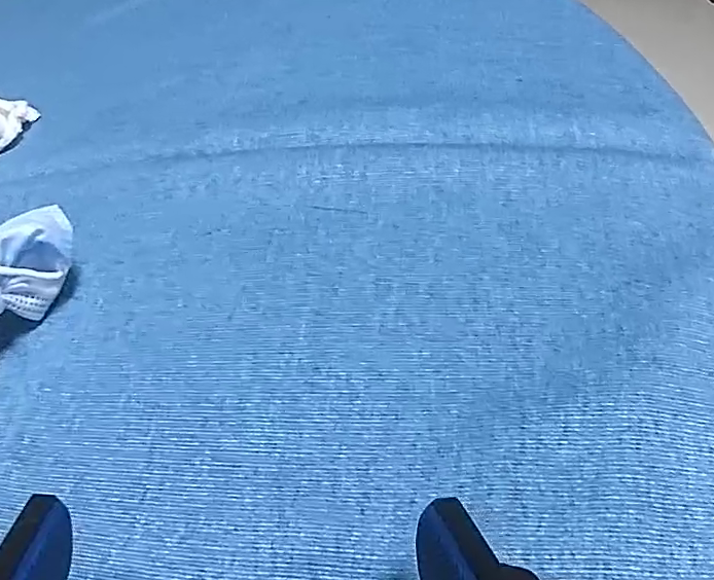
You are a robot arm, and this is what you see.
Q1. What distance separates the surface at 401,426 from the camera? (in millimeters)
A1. 173 millimeters, roughly.

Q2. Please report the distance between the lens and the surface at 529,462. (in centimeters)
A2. 16.1 centimeters or so.

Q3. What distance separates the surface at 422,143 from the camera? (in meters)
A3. About 0.258 meters.

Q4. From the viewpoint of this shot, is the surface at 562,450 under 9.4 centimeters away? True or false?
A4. false

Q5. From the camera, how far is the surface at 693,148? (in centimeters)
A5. 24.2 centimeters, roughly.

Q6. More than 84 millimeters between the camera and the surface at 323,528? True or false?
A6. true

